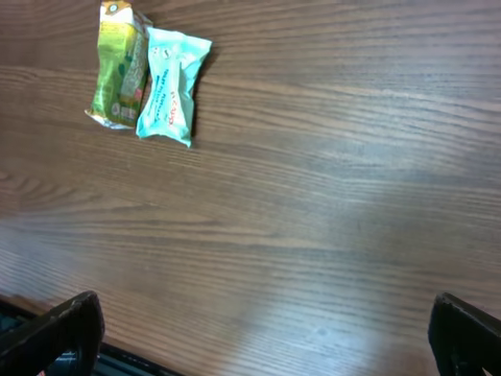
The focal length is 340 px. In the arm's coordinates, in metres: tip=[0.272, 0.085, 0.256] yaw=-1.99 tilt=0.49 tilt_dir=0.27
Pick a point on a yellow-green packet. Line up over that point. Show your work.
Yellow-green packet: at (113, 111)
Where the gripper would land: (348, 206)
Gap right in the image ≈ -0.258 m
Gap up in the image ≈ 0.103 m
Image right, in the arm's axes = (cos(yaw), sin(yaw)) = (cos(-1.99), sin(-1.99)) = (-0.407, -0.913)
Image up, in the arm's axes = (-sin(yaw), cos(yaw)) = (0.913, -0.407)
Move = gap right × image right + gap up × image up = -0.258 × (-0.407, -0.913) + 0.103 × (0.913, -0.407) = (0.199, 0.194) m
New position = tip + move = (0.272, 0.085) + (0.199, 0.194) = (0.471, 0.279) m
Length of the move = √(0.199² + 0.194²) = 0.278 m
Already lined up (within 0.02 m)? 0.278 ≥ 0.02, so no
